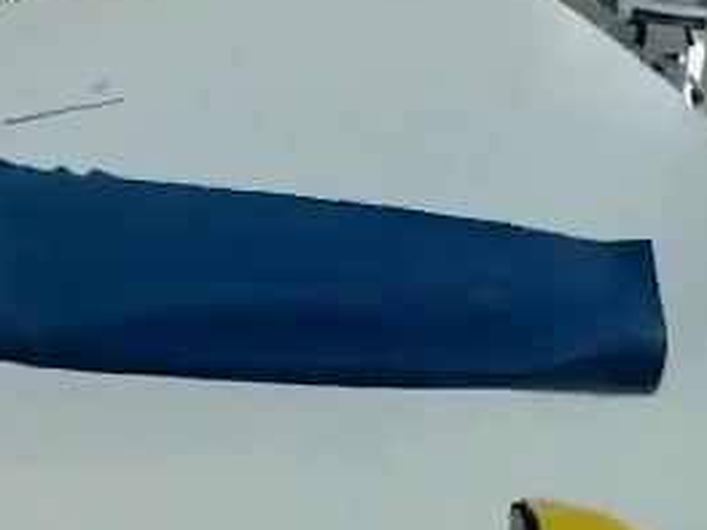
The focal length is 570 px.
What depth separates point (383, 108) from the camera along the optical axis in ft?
1.257

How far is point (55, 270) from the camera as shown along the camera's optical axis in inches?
10.15

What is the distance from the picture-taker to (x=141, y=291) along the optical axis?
0.246m

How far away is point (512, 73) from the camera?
423 millimetres

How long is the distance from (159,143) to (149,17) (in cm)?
35.3

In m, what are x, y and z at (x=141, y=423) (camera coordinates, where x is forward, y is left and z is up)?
(0.197, 0.078, -0.061)

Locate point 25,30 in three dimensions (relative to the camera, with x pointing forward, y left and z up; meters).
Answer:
(0.657, 0.455, 0.337)

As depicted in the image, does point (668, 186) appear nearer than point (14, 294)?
No

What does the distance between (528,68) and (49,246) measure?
1.246 ft

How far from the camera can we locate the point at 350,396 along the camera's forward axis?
0.208m

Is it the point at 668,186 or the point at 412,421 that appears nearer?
the point at 412,421

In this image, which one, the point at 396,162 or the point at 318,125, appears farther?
the point at 318,125

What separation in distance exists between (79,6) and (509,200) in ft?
2.443

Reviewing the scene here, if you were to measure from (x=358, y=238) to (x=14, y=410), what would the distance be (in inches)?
6.91

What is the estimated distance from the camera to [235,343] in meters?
0.226

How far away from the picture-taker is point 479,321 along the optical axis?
0.756ft

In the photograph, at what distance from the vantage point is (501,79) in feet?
1.364
